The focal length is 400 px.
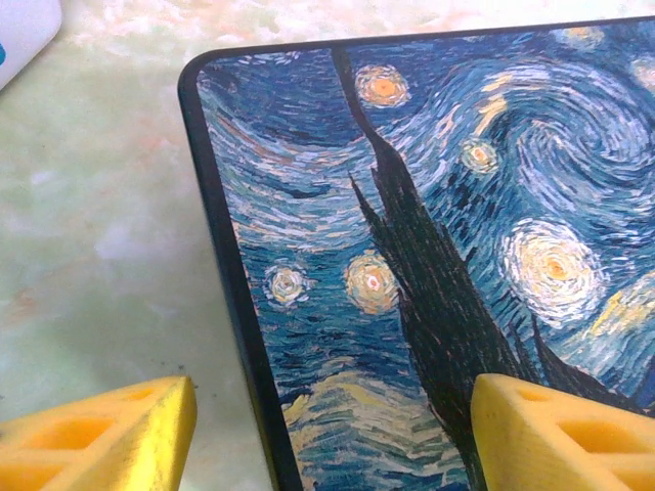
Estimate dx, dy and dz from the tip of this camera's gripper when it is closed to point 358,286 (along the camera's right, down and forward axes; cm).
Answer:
(0.6, -2.0, 0.3)

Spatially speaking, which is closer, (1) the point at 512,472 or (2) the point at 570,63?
(1) the point at 512,472

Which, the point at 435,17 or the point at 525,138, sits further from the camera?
the point at 435,17

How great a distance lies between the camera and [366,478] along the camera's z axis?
0.274 feet

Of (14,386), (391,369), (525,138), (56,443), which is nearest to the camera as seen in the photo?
(56,443)

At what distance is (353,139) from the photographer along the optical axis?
0.372ft

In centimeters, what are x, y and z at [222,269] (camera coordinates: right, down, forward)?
(-2.4, 0.6, 9.3)

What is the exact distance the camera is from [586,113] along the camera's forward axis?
13.5 cm

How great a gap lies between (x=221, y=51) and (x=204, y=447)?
0.140 m

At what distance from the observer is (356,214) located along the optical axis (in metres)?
0.105

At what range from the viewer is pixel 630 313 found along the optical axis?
109 millimetres

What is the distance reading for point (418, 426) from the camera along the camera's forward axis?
0.089 metres

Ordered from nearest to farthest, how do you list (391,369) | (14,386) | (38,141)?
(391,369)
(14,386)
(38,141)

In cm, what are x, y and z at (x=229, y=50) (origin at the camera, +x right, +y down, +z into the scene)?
(-2.9, -5.7, 11.7)

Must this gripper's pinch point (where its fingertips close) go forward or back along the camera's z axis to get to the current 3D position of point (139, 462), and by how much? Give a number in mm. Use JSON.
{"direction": "back", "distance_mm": 26}

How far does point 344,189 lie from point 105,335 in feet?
0.393

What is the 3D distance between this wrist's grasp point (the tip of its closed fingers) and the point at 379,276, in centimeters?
2.5

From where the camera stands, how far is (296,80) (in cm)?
11.7

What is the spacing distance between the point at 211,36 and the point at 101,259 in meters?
0.140

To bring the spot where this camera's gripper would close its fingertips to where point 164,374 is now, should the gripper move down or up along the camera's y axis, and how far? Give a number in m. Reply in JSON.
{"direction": "down", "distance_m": 0.022}

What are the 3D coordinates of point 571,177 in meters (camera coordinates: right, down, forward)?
(0.076, -0.021, 0.123)

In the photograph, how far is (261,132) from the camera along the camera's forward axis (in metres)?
0.109

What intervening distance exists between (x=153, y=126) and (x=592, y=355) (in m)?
0.203

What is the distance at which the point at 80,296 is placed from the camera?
0.164 meters

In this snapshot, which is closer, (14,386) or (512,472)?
(512,472)

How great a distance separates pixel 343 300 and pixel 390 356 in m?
0.017

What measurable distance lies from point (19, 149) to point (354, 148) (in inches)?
6.45
